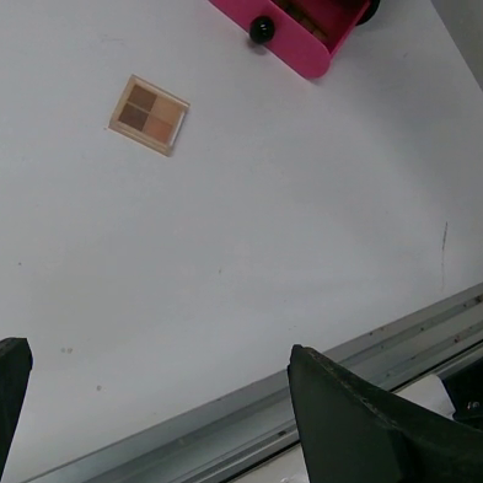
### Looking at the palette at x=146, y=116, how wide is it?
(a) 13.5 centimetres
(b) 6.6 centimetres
(b) 6.6 centimetres

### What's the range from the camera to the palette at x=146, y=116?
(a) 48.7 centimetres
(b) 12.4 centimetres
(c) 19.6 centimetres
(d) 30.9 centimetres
(a) 48.7 centimetres

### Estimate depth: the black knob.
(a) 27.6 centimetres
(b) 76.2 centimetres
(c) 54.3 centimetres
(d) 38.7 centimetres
(c) 54.3 centimetres

